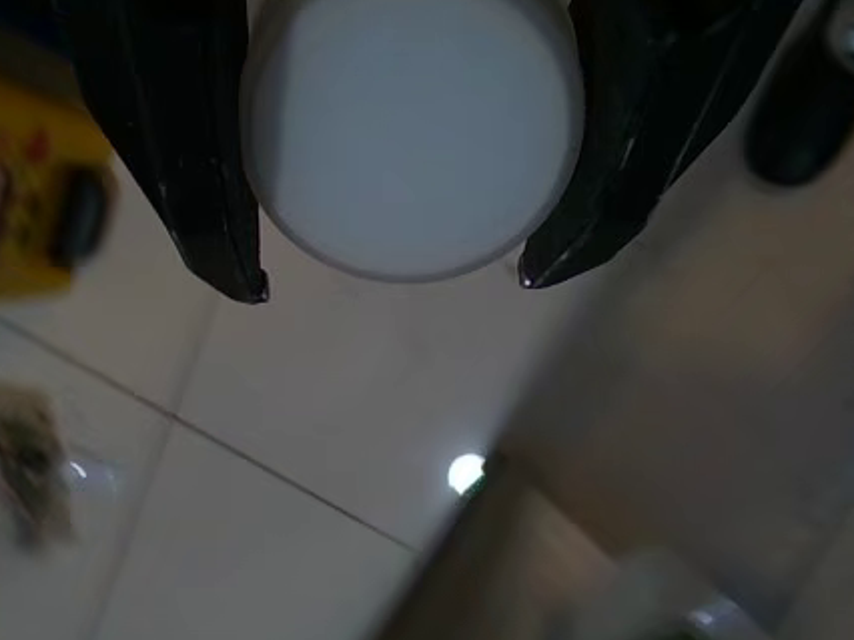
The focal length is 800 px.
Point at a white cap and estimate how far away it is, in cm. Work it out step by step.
Location: (411, 93)
Edges: (243, 89), (582, 89)
Span in pixels = 582 − 243 = 339 px
True span ≈ 3.3 cm
Distance from the camera = focal length × true span ÷ span in pixels = 800 × 3.3 ÷ 339 = 7.8 cm
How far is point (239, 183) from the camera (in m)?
0.085
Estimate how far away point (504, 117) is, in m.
0.077
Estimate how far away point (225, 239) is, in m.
0.090
